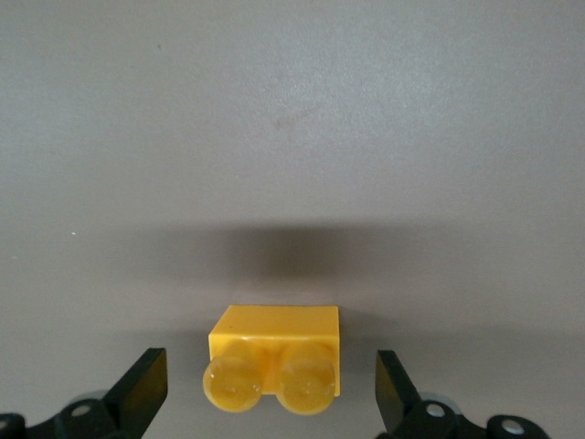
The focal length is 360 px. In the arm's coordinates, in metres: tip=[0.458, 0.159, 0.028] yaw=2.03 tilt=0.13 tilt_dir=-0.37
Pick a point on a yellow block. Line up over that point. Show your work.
Yellow block: at (279, 351)
Going straight down, the gripper lands at: (273, 357)
Error right in the picture ≈ 0.002 m
Error up in the picture ≈ 0.002 m
Picture right, in the arm's axes = (cos(yaw), sin(yaw)) = (cos(2.03), sin(2.03)) = (-0.443, 0.896)
Picture up, in the arm's axes = (-sin(yaw), cos(yaw)) = (-0.896, -0.443)
Move = error right × picture right + error up × picture up = 0.002 × (-0.443, 0.896) + 0.002 × (-0.896, -0.443) = (-0.003, 0.001) m
New position = tip + move = (0.458, 0.159) + (-0.003, 0.001) = (0.455, 0.160) m
Distance to move = √((-0.003)² + 0.001²) = 0.003 m
Lined up before the move (within 0.02 m)? 0.003 < 0.02, so yes
